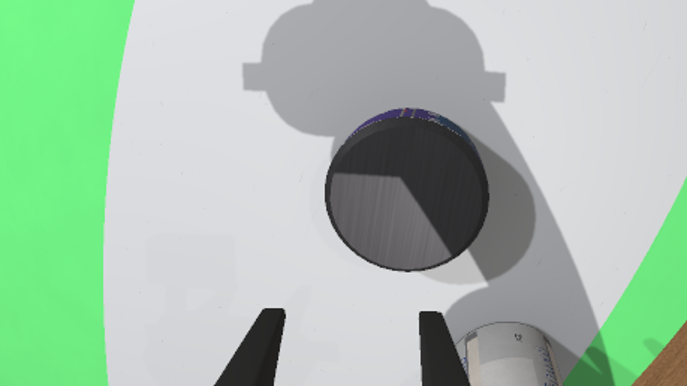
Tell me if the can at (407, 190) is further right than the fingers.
Yes
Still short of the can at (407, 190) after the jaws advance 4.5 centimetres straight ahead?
Yes
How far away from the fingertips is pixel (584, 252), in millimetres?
Something like 191 millimetres.
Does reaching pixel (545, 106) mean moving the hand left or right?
Going by the photo, right.
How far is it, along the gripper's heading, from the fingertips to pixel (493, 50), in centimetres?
14.4 centimetres along the approach axis.
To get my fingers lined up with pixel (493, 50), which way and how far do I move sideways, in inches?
It comes to 2.6 inches to the right.
